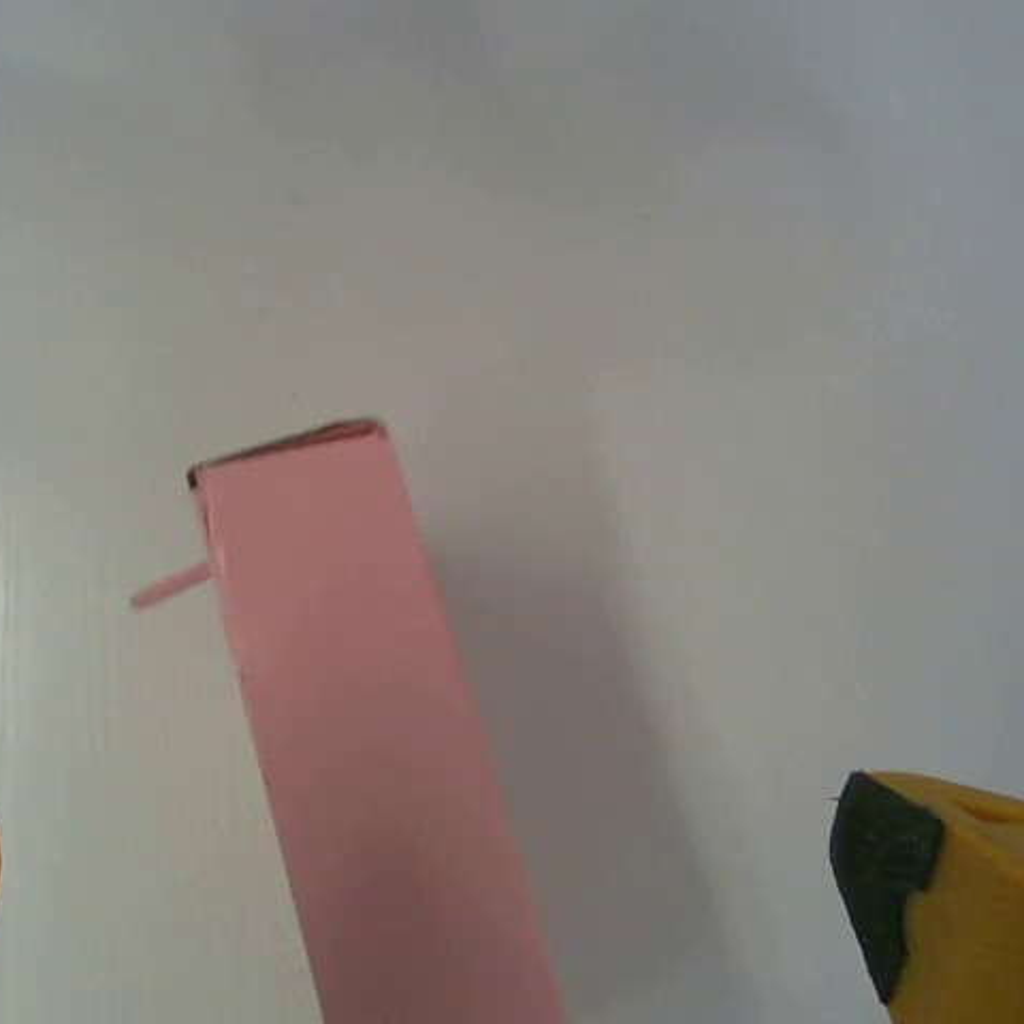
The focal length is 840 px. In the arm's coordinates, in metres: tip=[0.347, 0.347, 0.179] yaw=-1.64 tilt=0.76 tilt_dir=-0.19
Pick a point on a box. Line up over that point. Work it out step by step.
Box: pixel (372, 726)
Where the gripper would land: (393, 808)
Error right in the picture ≈ -0.003 m
Error up in the picture ≈ 0.014 m
Picture right, in the arm's axes = (cos(yaw), sin(yaw)) = (cos(-1.64), sin(-1.64)) = (-0.069, -0.998)
Picture up, in the arm's axes = (-sin(yaw), cos(yaw)) = (0.998, -0.069)
Move = error right × picture right + error up × picture up = -0.003 × (-0.069, -0.998) + 0.014 × (0.998, -0.069) = (0.014, 0.002) m
New position = tip + move = (0.347, 0.347) + (0.014, 0.002) = (0.361, 0.349) m
Length of the move = √(0.014² + 0.002²) = 0.014 m
Lined up before the move (within 0.02 m)? 0.014 < 0.02, so yes
